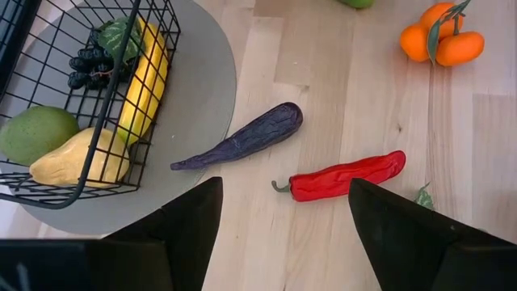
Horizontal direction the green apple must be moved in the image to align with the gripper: right.
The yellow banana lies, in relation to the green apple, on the right side of it in the image.
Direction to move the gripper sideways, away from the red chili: left.
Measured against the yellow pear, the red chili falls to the right in the image.
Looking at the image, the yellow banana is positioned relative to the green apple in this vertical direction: up.
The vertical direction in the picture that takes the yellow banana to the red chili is down.
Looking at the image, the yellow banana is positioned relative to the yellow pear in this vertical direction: up.
